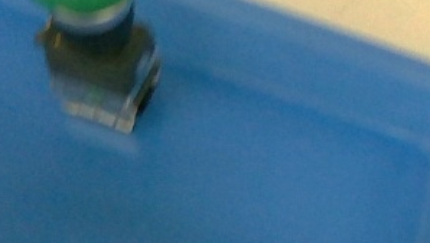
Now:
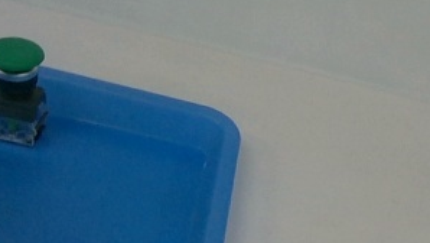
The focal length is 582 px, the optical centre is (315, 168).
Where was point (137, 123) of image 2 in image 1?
[314, 87]
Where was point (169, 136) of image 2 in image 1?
[368, 114]
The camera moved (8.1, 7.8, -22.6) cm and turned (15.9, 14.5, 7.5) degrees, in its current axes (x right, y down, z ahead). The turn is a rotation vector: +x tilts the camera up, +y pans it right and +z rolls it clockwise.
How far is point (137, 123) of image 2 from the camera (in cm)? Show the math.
Match in image 1: (314, 87)
Lens distortion: small
With the camera's turn undone = (314, 87) rotated by (-15.9, -14.5, -7.5) degrees = (163, 261)
Shift in y = 261 - 123 = 138 px
Pixels from centre = 261 - 168 = 93 px
Depth = (focal length * move down - pixels from centre * move ahead) / shift = (582 * 7.8 - 93 * (-22.6)) / 138 = (4539.6 - (-2101.8)) / 138 = 6641.4 / 138 = 48.1 cm
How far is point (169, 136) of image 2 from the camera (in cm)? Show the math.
Match in image 1: (368, 114)
Lens distortion: small
With the camera's turn undone = (368, 114) rotated by (-15.9, -14.5, -7.5) degrees = (222, 281)
Shift in y = 281 - 136 = 145 px
Pixels from centre = 281 - 168 = 113 px
Depth = (focal length * move down - pixels from centre * move ahead) / shift = (582 * 7.8 - 113 * (-22.6)) / 145 = (4539.6 - (-2553.8)) / 145 = 7093.4 / 145 = 48.9 cm
